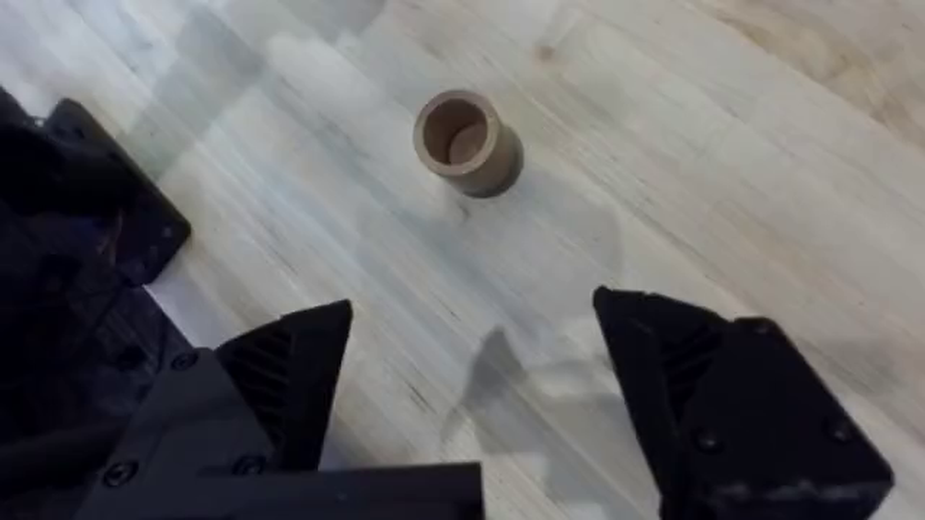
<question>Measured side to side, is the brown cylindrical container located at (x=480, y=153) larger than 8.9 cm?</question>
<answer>Nope</answer>
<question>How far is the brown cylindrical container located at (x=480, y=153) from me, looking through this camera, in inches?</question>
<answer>13.2 in</answer>
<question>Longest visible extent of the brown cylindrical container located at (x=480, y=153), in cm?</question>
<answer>8.2 cm</answer>
